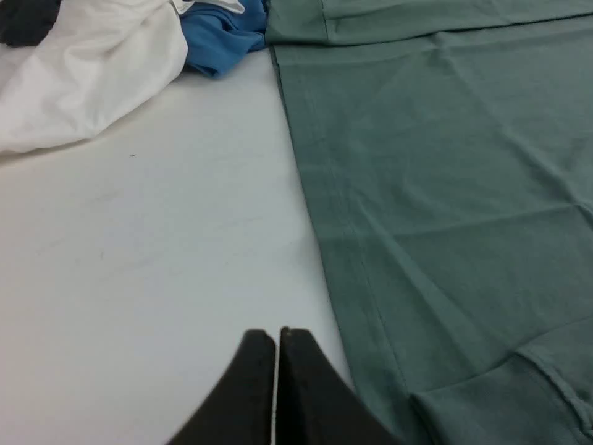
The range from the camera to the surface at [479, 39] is 48.9 cm.
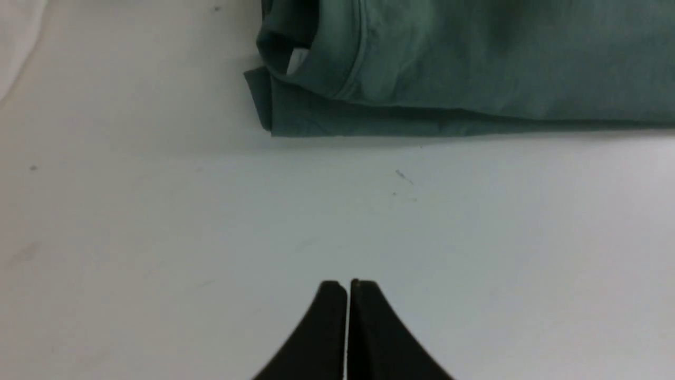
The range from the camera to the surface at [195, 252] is 29.5 cm.
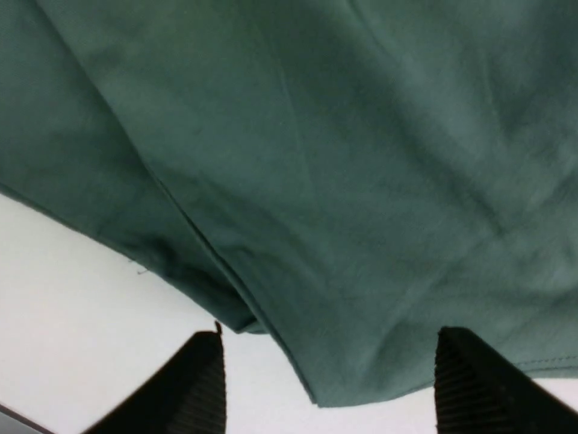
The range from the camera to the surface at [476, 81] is 16.9 cm.
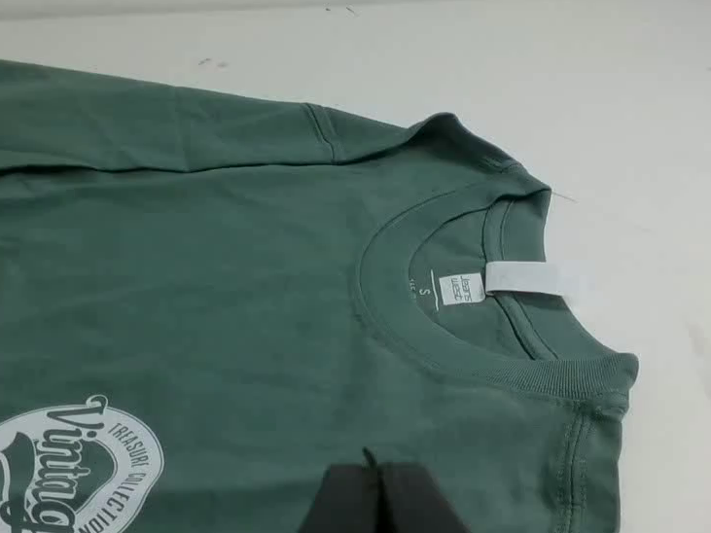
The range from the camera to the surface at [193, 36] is 70.7 cm.
